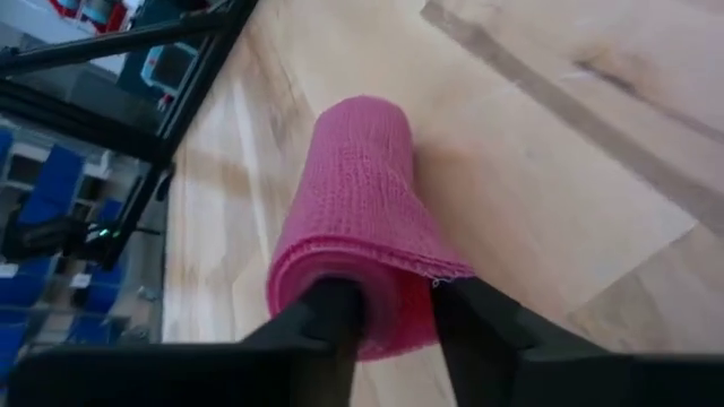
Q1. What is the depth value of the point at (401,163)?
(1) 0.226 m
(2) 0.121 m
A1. (2)

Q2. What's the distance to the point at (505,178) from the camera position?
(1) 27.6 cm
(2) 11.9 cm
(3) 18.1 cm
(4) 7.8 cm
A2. (2)

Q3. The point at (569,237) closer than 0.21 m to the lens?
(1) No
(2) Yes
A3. (2)

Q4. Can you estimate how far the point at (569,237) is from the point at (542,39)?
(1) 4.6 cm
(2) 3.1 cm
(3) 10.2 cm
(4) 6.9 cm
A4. (4)

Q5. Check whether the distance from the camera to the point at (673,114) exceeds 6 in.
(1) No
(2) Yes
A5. (1)

